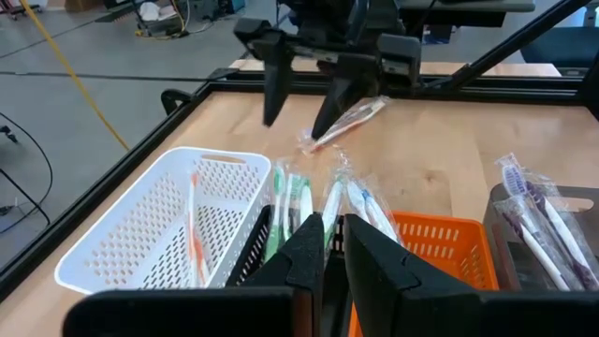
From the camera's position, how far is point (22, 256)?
36.6 cm

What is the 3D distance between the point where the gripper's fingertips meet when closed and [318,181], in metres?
0.328

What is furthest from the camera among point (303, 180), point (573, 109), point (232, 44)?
point (232, 44)

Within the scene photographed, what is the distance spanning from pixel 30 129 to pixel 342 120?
303.1cm

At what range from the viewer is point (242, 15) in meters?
4.432

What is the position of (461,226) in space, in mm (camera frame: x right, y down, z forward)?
(154, 53, 290)

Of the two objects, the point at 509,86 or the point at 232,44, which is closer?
the point at 509,86

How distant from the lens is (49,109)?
275.6 centimetres

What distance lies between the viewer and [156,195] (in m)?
0.364

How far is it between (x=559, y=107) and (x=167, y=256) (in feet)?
2.148

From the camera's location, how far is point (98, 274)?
30.1 centimetres

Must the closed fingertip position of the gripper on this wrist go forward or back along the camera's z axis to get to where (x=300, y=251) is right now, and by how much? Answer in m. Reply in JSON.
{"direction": "back", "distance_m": 0.034}

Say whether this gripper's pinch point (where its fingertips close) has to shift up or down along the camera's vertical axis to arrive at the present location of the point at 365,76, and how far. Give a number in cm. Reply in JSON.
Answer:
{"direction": "up", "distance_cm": 10.3}

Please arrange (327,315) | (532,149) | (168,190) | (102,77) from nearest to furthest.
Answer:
(327,315) → (168,190) → (532,149) → (102,77)

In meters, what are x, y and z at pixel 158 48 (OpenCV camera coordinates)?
(-1.798, -1.547, 3.772)

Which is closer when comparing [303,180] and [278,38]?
[278,38]

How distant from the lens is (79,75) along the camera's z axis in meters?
3.298

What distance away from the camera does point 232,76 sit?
27.76 inches

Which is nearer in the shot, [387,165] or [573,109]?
[387,165]

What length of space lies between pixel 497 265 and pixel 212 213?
324 millimetres

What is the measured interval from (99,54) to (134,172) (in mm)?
4295

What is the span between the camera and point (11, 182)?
6.356 ft

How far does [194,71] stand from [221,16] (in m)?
1.994

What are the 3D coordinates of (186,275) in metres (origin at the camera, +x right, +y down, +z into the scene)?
(-0.128, 0.116, 0.336)

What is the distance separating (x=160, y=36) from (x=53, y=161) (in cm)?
273.2

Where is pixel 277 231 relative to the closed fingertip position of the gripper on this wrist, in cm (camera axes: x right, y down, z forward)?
(-3.6, 4.3, 20.6)

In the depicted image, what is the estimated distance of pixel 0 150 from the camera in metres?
2.277
